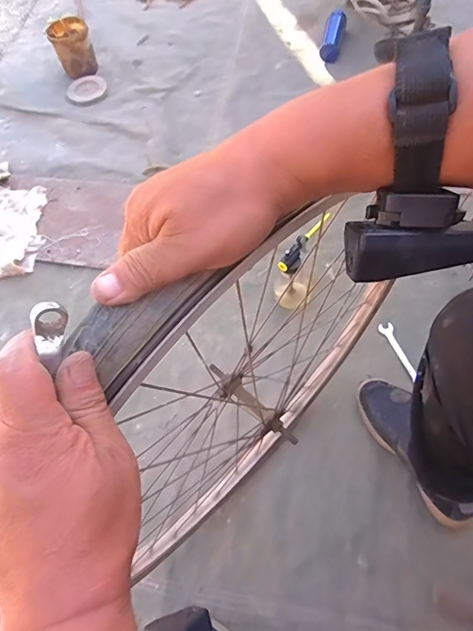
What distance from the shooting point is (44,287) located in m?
1.03

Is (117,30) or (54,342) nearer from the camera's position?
(54,342)

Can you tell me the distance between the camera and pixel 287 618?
0.68m

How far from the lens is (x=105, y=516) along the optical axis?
20.4 centimetres

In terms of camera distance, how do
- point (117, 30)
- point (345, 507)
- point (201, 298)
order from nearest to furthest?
point (201, 298)
point (345, 507)
point (117, 30)

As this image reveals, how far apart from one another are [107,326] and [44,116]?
1.27m

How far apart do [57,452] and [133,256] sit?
104 mm

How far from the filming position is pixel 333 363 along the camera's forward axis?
763mm

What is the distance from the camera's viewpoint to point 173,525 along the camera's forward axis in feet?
2.16

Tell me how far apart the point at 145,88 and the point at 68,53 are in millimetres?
239

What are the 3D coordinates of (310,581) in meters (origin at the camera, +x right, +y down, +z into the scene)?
(0.119, 0.426, 0.697)

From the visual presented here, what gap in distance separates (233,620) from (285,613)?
8.6 centimetres

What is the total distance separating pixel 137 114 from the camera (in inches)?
49.25

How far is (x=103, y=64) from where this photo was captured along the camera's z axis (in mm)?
1374

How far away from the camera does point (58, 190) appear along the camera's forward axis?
3.734ft

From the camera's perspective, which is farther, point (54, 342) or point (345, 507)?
point (345, 507)

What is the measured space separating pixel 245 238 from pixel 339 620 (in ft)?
2.29

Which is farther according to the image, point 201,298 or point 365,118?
point 201,298

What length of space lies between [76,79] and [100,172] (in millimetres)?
396

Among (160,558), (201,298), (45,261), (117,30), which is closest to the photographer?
(201,298)

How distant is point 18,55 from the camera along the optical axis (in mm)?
1422

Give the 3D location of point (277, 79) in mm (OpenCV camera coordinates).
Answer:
(118, -679, 1254)

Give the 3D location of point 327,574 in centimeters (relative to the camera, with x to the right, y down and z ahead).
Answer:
(14.7, 41.9, 70.4)
